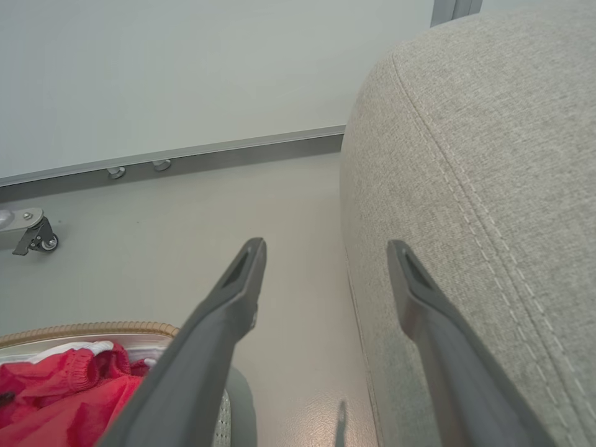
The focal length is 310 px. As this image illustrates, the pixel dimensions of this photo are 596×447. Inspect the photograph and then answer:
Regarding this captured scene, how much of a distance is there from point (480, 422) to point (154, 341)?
33.6 centimetres

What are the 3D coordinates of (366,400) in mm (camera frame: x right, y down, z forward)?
(85, 220, 370)

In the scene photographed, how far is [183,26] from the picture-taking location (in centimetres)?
45.1

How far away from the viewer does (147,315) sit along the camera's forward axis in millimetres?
488

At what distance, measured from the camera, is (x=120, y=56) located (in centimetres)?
47.6

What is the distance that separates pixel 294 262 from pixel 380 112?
330 millimetres

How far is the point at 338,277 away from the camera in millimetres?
479

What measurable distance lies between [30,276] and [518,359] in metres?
0.741

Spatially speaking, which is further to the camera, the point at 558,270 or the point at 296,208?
the point at 296,208

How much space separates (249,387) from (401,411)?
0.964ft

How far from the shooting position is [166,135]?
59.0cm

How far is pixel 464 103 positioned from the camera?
164 millimetres

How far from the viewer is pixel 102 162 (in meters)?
0.628

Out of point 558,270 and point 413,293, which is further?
point 558,270

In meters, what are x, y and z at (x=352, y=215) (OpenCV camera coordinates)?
(0.046, -0.006, 0.252)

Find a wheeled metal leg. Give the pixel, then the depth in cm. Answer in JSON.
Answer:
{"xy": [35, 239], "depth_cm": 56.0}

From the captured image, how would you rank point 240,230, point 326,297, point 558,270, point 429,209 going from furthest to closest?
point 240,230
point 326,297
point 429,209
point 558,270

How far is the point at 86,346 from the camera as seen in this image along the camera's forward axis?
304 millimetres
